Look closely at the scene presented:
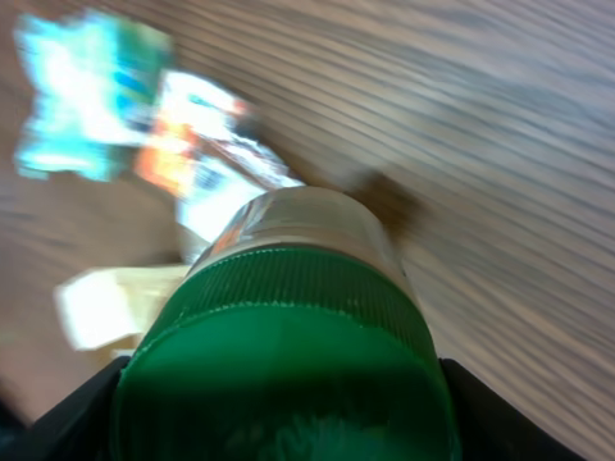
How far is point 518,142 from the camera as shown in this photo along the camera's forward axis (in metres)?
0.222

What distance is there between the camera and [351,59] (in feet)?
0.797

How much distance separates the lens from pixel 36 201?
1.150 ft

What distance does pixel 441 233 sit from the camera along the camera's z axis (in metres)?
0.244

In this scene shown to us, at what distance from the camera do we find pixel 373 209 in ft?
0.833

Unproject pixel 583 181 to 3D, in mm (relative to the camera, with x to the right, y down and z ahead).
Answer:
(142, -25, 216)

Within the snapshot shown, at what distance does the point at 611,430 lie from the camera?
232mm

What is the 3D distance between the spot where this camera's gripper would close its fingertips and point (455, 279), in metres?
0.175

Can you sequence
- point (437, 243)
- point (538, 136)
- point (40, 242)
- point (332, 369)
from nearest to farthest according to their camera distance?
1. point (332, 369)
2. point (538, 136)
3. point (437, 243)
4. point (40, 242)

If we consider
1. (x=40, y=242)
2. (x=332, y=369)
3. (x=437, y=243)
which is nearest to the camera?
(x=332, y=369)

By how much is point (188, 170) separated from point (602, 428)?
10.82 inches

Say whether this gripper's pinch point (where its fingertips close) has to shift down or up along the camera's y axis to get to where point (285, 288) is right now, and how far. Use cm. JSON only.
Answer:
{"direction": "up", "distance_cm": 2.5}

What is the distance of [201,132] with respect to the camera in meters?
0.244

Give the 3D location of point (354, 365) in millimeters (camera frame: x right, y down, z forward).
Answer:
(8, 22, 69)

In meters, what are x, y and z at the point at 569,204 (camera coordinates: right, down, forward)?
(0.137, -0.014, 0.220)

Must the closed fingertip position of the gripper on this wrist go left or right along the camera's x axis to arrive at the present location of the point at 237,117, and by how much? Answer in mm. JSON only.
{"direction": "left", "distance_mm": 39}

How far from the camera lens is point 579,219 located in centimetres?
21.9

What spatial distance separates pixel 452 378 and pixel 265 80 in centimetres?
22.2

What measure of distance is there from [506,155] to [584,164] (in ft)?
0.121

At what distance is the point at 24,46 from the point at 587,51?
388mm

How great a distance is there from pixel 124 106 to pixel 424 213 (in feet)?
0.626

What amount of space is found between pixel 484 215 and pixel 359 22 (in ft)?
0.431

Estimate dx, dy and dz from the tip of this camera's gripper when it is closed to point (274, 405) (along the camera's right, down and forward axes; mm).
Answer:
(-3, -4, -24)

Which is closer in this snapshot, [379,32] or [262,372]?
[262,372]

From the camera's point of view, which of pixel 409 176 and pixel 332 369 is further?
pixel 409 176

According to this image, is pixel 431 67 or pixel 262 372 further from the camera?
pixel 431 67

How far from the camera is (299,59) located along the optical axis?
0.253m
